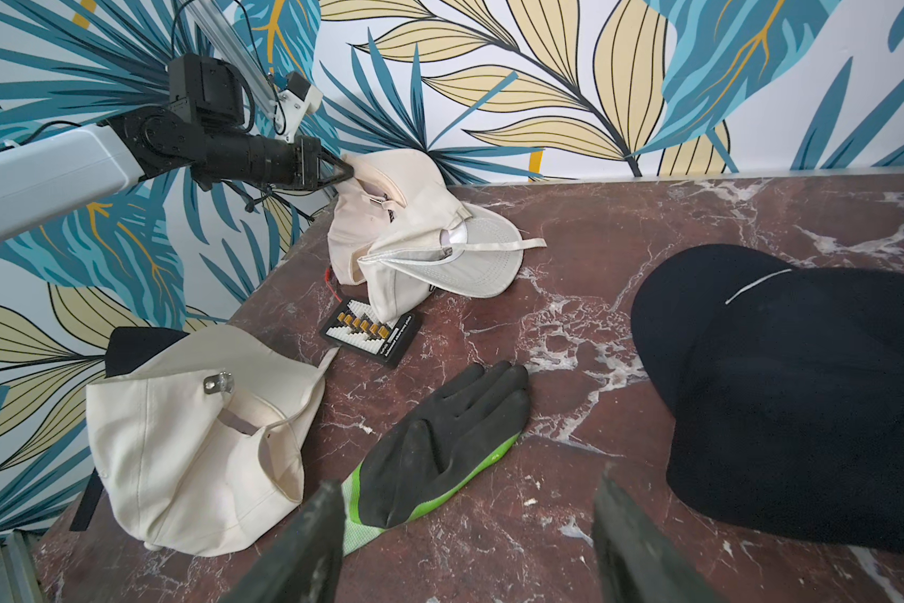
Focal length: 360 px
To reach the glove, the dark cap at (817, 374) would have to move horizontally in the image, toward the left.
Which way the cream baseball cap at (199, 425) moves to reach the glove, left or right in the image: right.
the depth move for the glove to reach the dark cap at (817, 374), relative to the camera, is closer
the cream baseball cap at (199, 425) is the destination; in depth from the camera, the dark cap at (817, 374) goes farther
